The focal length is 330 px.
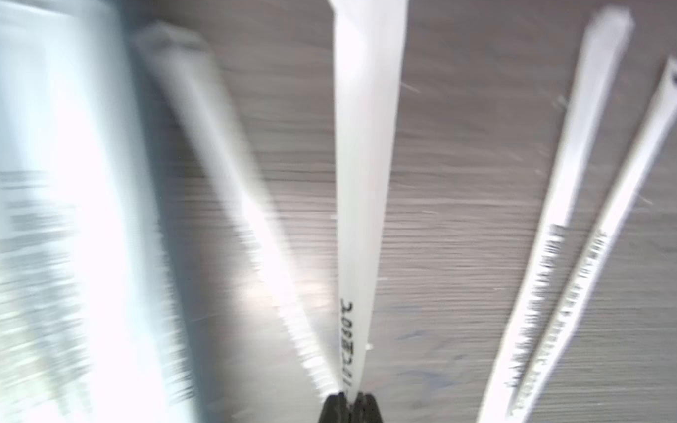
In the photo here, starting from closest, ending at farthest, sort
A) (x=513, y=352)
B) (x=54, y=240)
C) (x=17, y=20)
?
(x=17, y=20)
(x=54, y=240)
(x=513, y=352)

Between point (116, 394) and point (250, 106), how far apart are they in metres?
0.137

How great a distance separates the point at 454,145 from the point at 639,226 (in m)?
0.103

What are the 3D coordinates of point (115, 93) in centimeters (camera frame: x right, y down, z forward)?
(-7.8, -3.9, 12.3)

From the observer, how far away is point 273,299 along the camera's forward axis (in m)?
0.159

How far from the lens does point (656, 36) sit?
12.8 cm

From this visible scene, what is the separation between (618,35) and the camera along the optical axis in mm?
128

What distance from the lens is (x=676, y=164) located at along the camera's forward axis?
0.143 m

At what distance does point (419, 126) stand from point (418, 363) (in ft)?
0.374

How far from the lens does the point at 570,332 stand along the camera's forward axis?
16.8 cm

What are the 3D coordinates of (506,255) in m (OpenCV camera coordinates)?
(0.081, 0.020, 0.154)

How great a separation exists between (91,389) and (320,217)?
0.127 m

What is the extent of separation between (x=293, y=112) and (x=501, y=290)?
126 millimetres

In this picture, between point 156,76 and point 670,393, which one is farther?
point 670,393

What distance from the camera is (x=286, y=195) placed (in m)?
0.145

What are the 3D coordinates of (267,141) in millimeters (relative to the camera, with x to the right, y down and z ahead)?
(-28, -26, 138)

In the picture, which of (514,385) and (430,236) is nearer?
(430,236)

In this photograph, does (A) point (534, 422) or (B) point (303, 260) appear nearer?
(B) point (303, 260)

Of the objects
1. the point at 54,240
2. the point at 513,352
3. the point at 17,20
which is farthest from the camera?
the point at 513,352

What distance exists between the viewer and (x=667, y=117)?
137 mm

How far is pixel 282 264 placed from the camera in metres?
0.154

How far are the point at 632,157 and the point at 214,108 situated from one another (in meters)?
0.181

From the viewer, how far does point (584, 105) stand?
134 millimetres
